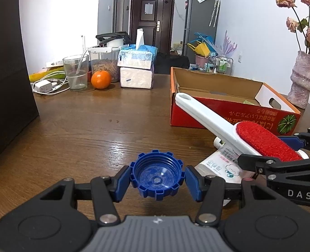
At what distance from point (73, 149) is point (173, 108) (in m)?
0.201

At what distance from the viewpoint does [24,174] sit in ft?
0.682

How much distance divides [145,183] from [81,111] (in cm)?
30.4

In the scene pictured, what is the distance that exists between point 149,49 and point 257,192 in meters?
0.513

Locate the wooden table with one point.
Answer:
[91,130]

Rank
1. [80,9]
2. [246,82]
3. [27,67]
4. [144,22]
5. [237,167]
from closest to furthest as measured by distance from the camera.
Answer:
[237,167], [246,82], [80,9], [27,67], [144,22]

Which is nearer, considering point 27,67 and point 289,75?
point 289,75

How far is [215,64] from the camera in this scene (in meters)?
1.926

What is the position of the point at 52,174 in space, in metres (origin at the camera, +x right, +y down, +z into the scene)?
(-0.159, 0.074, 0.219)

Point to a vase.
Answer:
(304, 78)

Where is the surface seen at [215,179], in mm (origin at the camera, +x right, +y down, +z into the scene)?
(39, 34, 100)

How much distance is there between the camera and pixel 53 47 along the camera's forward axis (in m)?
2.416

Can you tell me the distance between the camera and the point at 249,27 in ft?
4.645

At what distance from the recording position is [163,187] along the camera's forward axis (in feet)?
0.493

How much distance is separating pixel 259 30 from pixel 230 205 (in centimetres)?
173.4

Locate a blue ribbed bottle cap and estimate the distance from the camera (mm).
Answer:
(157, 176), 162 mm

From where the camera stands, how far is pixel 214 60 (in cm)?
190.7

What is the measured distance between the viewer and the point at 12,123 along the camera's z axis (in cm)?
27.1

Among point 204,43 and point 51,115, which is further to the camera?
point 204,43

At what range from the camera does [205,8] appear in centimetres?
236.6
